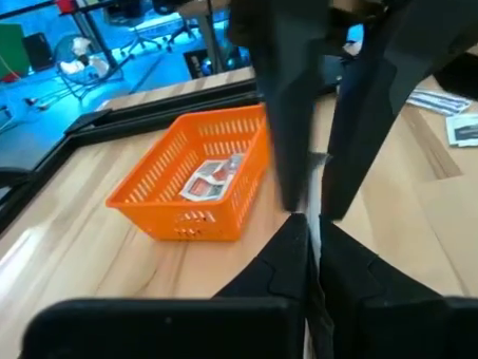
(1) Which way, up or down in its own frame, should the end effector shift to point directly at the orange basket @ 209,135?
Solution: Down.
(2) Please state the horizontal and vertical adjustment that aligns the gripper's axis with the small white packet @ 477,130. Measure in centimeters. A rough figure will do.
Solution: 19 centimeters to the right; 2 centimeters down.
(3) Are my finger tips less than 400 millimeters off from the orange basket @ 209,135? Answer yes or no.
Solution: Yes.
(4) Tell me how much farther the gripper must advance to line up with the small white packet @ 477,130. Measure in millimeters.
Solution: 238 millimeters.
